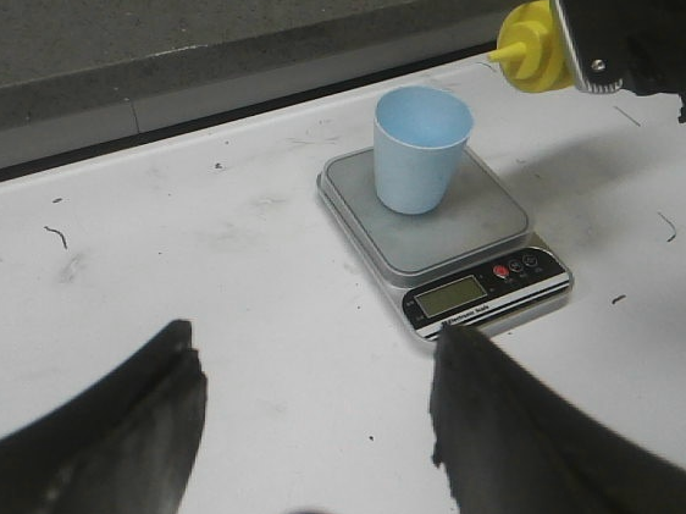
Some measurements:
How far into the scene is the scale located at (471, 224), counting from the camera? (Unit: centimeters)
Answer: 48.9 centimeters
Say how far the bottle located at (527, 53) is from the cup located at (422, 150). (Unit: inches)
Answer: 3.7 inches
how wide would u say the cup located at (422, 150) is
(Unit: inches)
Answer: 2.6 inches
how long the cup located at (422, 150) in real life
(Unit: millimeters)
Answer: 101 millimeters
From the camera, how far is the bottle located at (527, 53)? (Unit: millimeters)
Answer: 401 millimeters
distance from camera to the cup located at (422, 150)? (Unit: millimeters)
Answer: 426 millimeters
